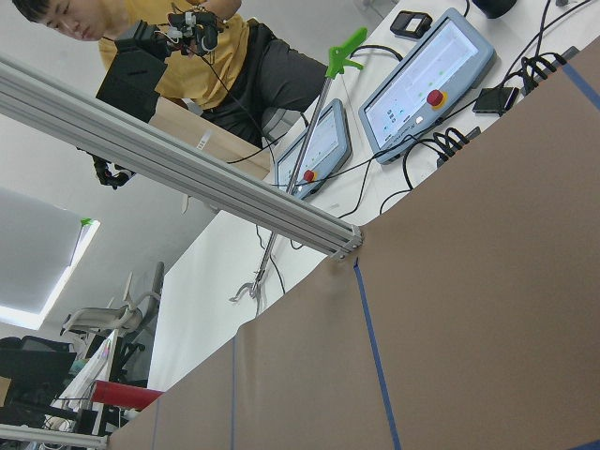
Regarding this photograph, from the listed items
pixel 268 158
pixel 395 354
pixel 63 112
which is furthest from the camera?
pixel 268 158

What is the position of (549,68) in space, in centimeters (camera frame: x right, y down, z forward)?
(36.3, -22.6, 63.1)

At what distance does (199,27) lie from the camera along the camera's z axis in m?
1.170

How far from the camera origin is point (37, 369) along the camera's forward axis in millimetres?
2038

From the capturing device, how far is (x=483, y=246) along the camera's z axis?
0.545 metres

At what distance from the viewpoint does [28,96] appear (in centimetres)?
48.6

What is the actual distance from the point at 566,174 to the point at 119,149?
1.758 ft

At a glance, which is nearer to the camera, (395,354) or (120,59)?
(395,354)

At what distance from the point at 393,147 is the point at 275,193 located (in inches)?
13.39

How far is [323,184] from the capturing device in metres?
1.111

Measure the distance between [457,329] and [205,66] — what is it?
1.375 m

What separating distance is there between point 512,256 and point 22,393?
91.40 inches

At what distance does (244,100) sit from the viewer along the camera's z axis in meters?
1.638

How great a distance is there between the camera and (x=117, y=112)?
1.746ft

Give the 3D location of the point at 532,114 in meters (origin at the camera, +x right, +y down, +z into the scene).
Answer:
(0.298, -0.140, 0.556)

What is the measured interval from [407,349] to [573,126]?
0.341 metres

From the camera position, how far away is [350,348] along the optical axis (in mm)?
670

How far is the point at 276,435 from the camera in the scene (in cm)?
73.8

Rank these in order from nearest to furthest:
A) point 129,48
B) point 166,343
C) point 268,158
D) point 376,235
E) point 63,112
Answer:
point 63,112 < point 376,235 < point 129,48 < point 268,158 < point 166,343

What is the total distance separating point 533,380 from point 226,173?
0.440 metres

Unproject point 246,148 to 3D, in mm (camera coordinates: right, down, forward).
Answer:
(-179, -243, 1407)

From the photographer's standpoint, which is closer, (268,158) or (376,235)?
(376,235)

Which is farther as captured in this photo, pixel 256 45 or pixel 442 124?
pixel 256 45
